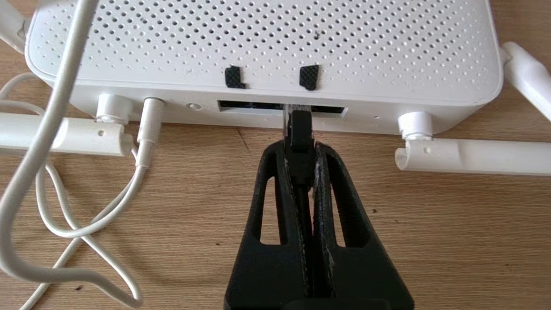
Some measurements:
Q1. Measure pixel x=488, y=123 to the router near x=262, y=42, straight line. Use a full sentence.
A1. The real-world distance between pixel x=488, y=123 and the router near x=262, y=42 is approximately 123 mm.

Q2. Pixel x=204, y=163 is how far from pixel x=78, y=194? Use a full sentence.
A2. distance from pixel x=78, y=194 to pixel x=204, y=163 is roughly 59 mm

Q3. Estimate the distance from the camera to the router near x=262, y=42. Use a full sentence.
A3. The camera's distance to the router near x=262, y=42 comes out to 132 mm.

Q4. Is pixel x=522, y=215 less than 300 mm from the camera? (Y/N)
A4. Y.

Q5. Estimate the camera's range to pixel x=78, y=194. Use a full sentence.
A5. The camera's distance to pixel x=78, y=194 comes out to 138 mm.

Q6. Depth order question: does pixel x=503, y=235 come after pixel x=488, y=123 going away from the camera? (Y/N)
A6. N.

